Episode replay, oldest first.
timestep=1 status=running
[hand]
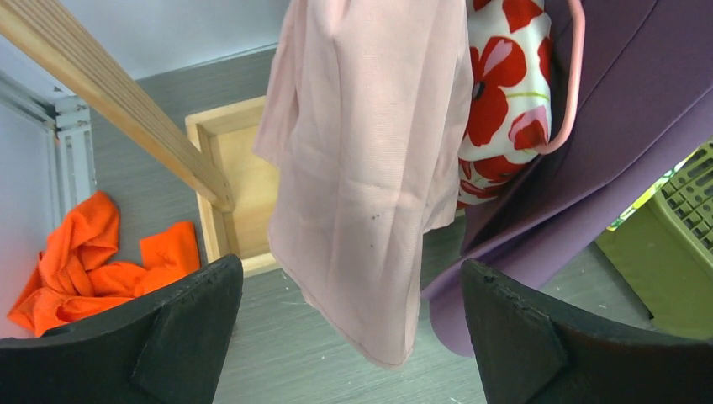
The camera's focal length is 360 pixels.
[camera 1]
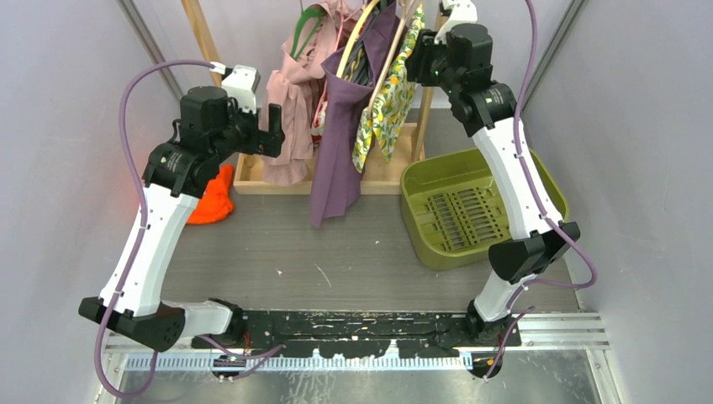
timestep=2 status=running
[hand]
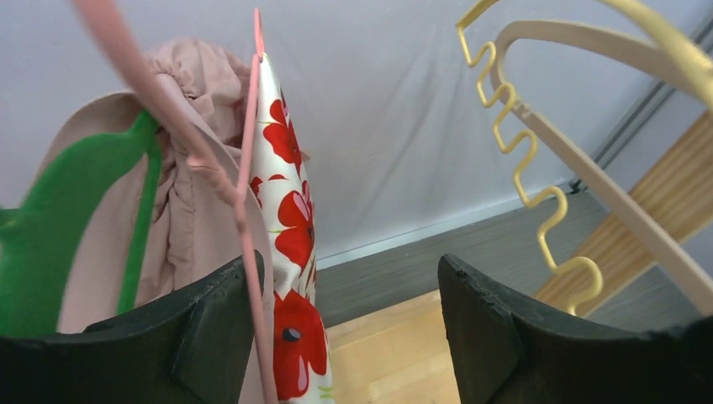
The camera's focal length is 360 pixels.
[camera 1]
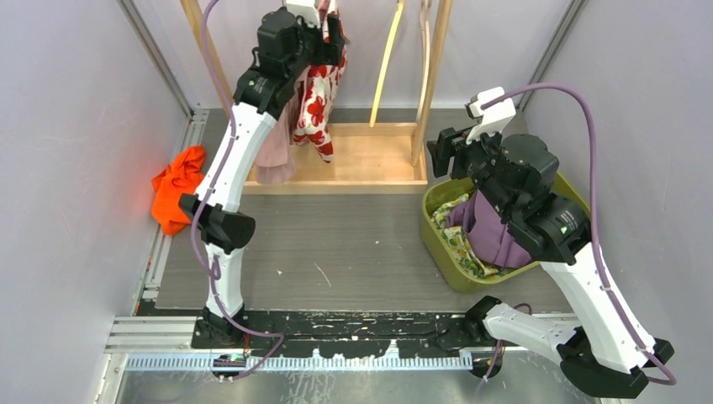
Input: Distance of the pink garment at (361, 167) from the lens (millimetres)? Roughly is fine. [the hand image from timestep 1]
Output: 130 millimeters, roughly.
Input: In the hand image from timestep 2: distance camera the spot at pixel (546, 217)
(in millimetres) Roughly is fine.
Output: It's 726 millimeters away.
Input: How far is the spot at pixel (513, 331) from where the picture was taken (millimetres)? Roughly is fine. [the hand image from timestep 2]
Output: Estimated at 80 millimeters.
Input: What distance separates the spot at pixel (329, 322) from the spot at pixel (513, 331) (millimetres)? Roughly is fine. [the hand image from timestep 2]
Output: Around 520 millimeters, point to point.
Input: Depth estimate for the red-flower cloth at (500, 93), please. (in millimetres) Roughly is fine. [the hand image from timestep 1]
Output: The depth is 197 millimeters.
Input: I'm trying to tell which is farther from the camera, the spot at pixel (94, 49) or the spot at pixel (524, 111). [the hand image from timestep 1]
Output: The spot at pixel (94, 49) is more distant.
